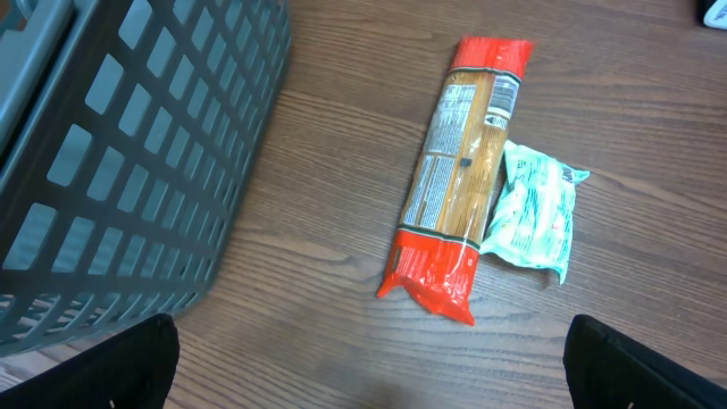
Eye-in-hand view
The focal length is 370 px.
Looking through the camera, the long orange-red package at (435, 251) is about 12.9 in away.
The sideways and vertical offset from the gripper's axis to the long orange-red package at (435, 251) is 2.5 in to the right and 4.3 in down.
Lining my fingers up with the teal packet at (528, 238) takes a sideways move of 5.8 in to the right.
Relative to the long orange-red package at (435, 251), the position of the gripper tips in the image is lower.
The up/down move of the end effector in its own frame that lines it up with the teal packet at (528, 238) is 4.0 in down.
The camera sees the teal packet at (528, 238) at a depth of 13.2 in.
